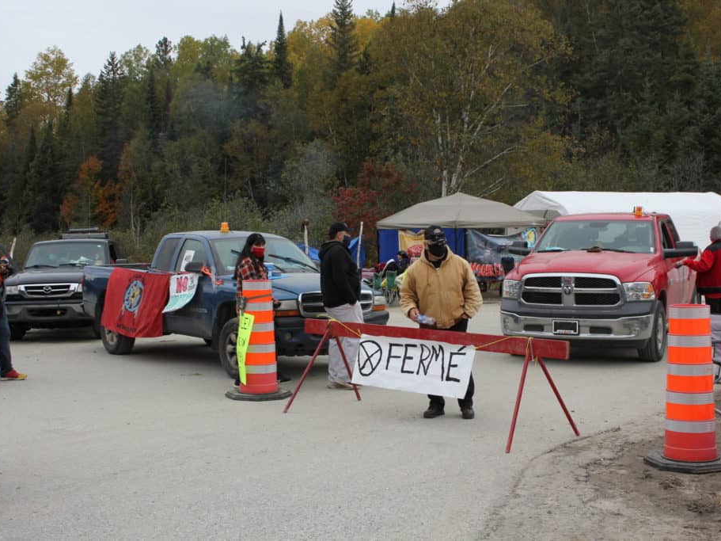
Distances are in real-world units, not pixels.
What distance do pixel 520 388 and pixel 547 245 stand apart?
663 centimetres

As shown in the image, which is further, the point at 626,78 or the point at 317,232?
the point at 626,78

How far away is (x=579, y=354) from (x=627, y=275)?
6.19 feet

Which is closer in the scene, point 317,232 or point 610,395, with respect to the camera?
point 610,395

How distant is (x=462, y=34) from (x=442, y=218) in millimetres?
22556

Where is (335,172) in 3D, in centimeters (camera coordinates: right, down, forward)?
(-198, -768, 6931)

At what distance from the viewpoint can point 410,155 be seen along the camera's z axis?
5029 cm

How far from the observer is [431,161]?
45234 mm

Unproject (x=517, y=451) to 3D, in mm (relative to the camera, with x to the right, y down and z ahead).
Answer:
(1297, 1487, 7298)

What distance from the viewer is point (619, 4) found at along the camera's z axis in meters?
73.5

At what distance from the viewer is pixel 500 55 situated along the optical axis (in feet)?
146

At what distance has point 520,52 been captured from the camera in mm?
46472

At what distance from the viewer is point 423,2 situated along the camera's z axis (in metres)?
45.2

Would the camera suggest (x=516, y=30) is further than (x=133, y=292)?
Yes

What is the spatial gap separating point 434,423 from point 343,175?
215 feet

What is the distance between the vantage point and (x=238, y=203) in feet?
96.9

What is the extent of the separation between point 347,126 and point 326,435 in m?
68.4

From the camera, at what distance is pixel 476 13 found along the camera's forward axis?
43.5 meters

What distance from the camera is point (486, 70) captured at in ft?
146

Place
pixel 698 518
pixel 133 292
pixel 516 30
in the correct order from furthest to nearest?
1. pixel 516 30
2. pixel 133 292
3. pixel 698 518

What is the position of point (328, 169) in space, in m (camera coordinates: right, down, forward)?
(-2.34, -7.23, 63.68)

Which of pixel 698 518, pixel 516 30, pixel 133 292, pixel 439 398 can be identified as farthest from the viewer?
pixel 516 30

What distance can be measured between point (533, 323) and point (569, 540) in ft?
24.7
